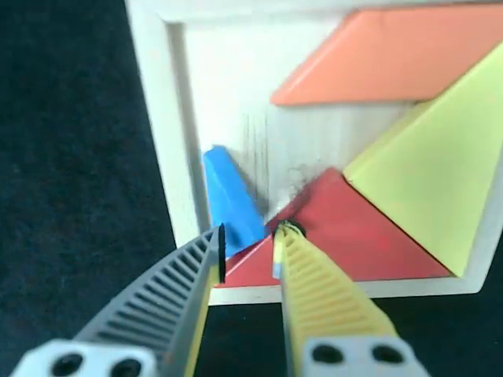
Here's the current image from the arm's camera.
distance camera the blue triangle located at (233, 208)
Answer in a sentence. I'd say 12.0 cm.
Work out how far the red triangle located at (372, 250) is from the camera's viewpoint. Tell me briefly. 13.5 cm or so.
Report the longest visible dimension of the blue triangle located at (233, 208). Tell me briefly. Roughly 3.5 cm at its longest.
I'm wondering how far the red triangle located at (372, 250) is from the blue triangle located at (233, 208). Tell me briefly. Close to 5.7 cm.
